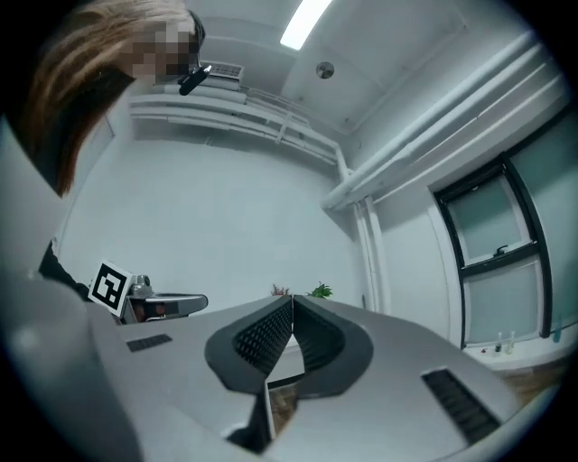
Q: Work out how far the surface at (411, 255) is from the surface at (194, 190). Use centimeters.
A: 230 centimeters
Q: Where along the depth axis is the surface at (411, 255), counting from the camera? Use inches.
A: 44 inches
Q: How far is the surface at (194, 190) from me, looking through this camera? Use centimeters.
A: 119 centimeters
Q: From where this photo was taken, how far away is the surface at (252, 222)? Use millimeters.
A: 1350 millimeters
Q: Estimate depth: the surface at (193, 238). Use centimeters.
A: 106 centimeters
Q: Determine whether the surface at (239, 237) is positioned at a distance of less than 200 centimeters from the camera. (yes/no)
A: yes
